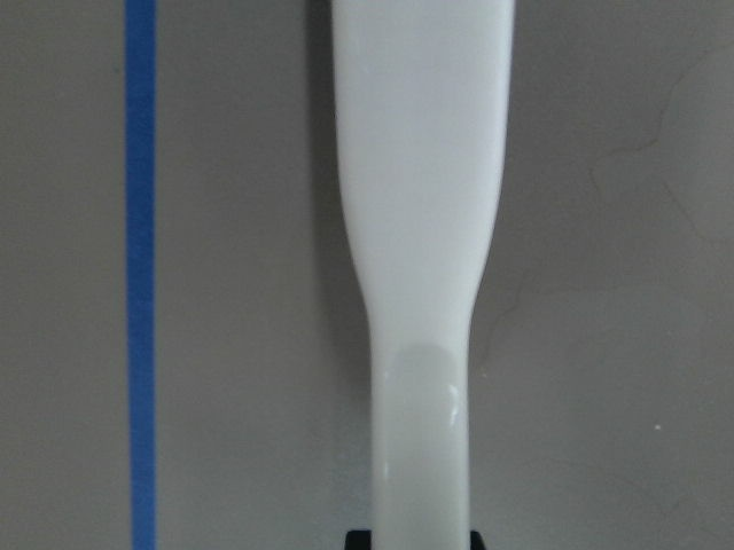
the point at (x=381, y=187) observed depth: 15 cm.
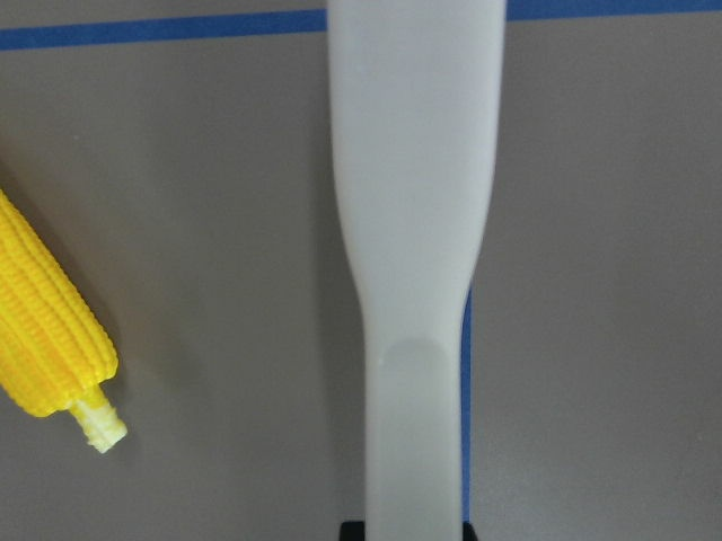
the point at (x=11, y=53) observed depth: 26 cm.
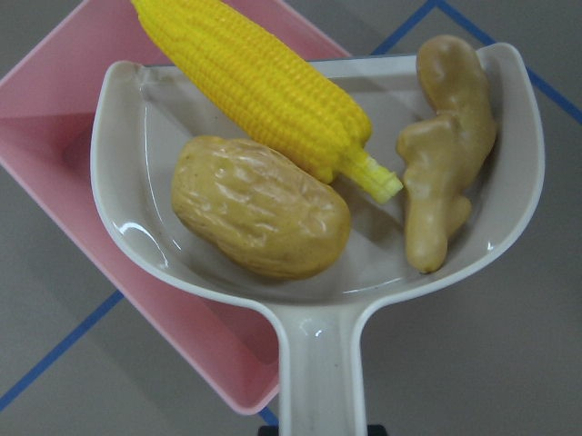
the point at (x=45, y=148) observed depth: 40 cm.
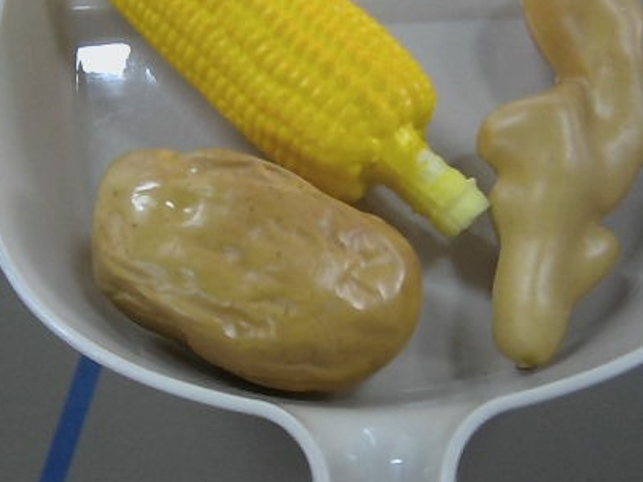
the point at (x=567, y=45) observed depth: 22 cm.
